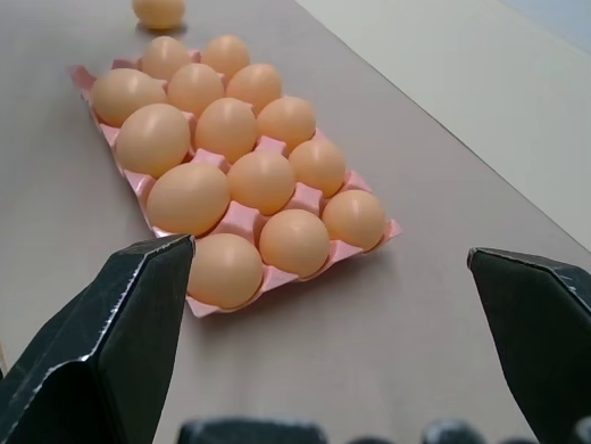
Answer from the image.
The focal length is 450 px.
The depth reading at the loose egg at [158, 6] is 41.8 cm.
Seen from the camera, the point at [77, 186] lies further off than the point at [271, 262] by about 4.6 cm.
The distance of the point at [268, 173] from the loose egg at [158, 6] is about 25.5 cm.
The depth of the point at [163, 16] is 42.5 cm.
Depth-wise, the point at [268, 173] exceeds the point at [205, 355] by 4.6 cm.
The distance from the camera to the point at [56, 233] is 25.8 cm.
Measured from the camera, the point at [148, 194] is 25.5 cm away.
